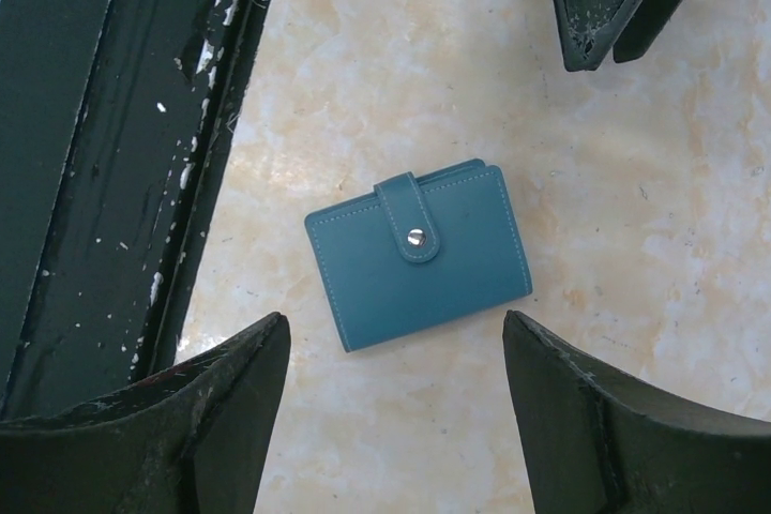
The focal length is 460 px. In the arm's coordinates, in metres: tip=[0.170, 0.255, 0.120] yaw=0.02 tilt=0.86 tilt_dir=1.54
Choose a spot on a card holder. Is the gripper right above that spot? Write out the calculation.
Card holder: pixel (419, 251)
Going straight down, the gripper lands at: (389, 298)
Offset right in the image: about 0.014 m
Offset up in the image: about 0.025 m
Image right, in the arm's axes = (cos(yaw), sin(yaw)) = (cos(0.02), sin(0.02)) = (1.000, 0.020)
Image up, in the arm's axes = (-sin(yaw), cos(yaw)) = (-0.020, 1.000)
Move = offset right * image right + offset up * image up = 0.014 * (1.000, 0.020) + 0.025 * (-0.020, 1.000) = (0.013, 0.025) m
Goal = tip + move = (0.170, 0.255) + (0.013, 0.025) = (0.183, 0.280) m
Distance to move = sqrt(0.013^2 + 0.025^2) = 0.028 m
Lined up (within 0.02 m)? 0.028 >= 0.02, so no
